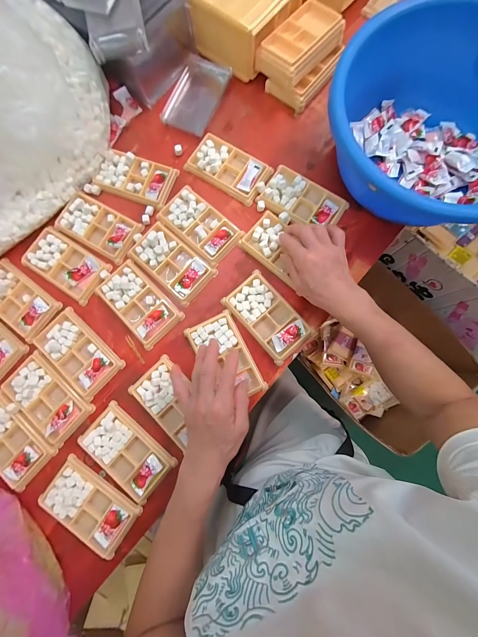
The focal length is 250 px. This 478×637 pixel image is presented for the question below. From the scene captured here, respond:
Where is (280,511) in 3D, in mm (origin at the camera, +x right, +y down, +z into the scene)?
(43, 202, 266)

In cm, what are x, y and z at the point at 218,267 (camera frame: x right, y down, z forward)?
(-3.4, -8.7, 42.8)

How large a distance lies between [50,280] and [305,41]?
23.18 inches

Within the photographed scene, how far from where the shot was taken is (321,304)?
352 mm

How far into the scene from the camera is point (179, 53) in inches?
19.59

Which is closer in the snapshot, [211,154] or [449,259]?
[211,154]

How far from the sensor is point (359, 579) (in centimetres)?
18.8

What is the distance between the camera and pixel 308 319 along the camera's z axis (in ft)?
1.340

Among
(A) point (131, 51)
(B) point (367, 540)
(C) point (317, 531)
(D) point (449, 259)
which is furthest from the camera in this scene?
(D) point (449, 259)

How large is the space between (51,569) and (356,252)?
2.180ft

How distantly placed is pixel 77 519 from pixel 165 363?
25.9 cm

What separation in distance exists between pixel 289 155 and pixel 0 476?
2.301ft

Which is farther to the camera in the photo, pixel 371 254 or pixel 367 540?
pixel 371 254

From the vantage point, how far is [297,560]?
8.99 inches

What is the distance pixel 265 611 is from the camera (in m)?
0.204

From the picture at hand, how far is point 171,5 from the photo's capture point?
41.4 centimetres

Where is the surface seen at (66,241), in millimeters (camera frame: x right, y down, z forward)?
(-297, -132, 438)

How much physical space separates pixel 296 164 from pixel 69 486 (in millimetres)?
633

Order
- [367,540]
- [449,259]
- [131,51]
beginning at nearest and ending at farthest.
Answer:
[367,540], [131,51], [449,259]

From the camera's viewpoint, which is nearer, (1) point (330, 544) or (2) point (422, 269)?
(1) point (330, 544)

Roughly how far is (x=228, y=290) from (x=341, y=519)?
1.050 feet

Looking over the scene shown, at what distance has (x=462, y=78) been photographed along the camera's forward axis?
1.333 ft

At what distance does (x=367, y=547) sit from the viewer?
0.194 m
